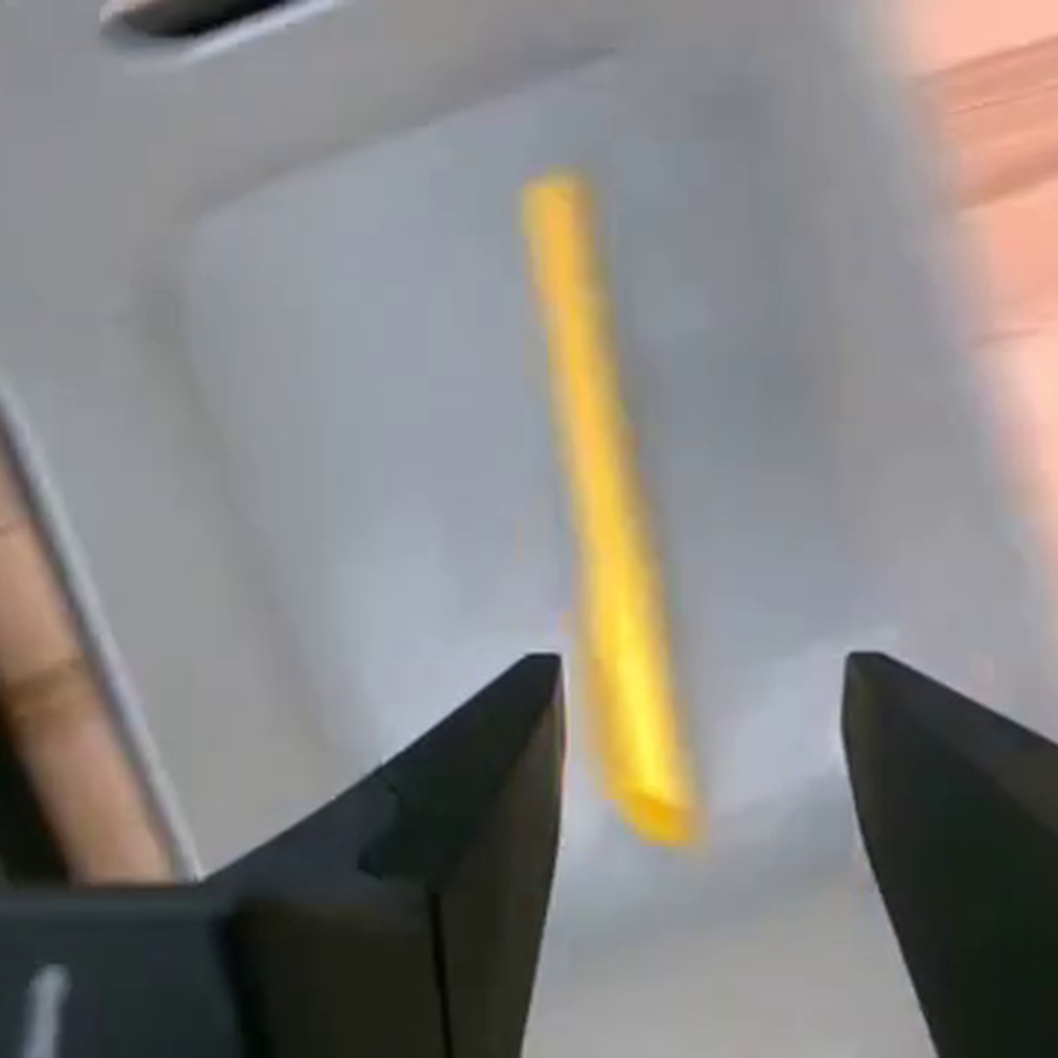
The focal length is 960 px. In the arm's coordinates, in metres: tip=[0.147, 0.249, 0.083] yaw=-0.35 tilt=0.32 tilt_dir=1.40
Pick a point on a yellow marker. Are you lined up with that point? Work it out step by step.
Yellow marker: at (603, 601)
Spot straight below the gripper: (701, 618)
Error right in the picture ≈ -0.020 m
Error up in the picture ≈ 0.003 m
Picture right, in the arm's axes = (cos(yaw), sin(yaw)) = (cos(-0.35), sin(-0.35)) = (0.939, -0.343)
Picture up, in the arm's axes = (-sin(yaw), cos(yaw)) = (0.343, 0.939)
Move = error right · picture right + error up · picture up = -0.020 · (0.939, -0.343) + 0.003 · (0.343, 0.939) = (-0.018, 0.010) m
New position = tip + move = (0.147, 0.249) + (-0.018, 0.010) = (0.129, 0.259) m
Length of the move = √((-0.018)² + 0.010²) = 0.021 m
Lined up (within 0.02 m)? 0.021 ≥ 0.02, so no
